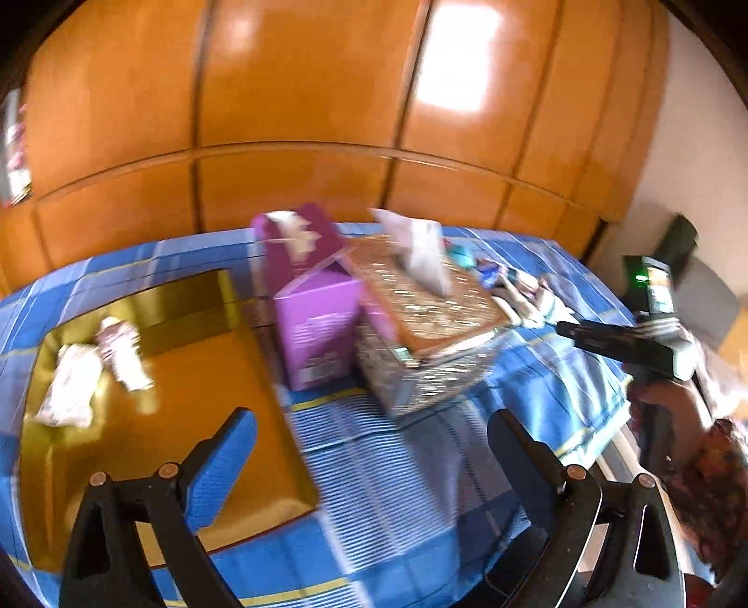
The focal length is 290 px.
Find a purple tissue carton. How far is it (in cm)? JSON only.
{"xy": [312, 292], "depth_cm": 19.0}
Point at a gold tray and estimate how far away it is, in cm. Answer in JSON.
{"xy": [201, 353], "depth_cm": 27.0}
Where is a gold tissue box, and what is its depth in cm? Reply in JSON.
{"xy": [424, 347], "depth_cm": 19.9}
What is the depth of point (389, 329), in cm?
21.3
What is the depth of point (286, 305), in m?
0.186
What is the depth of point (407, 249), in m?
0.244
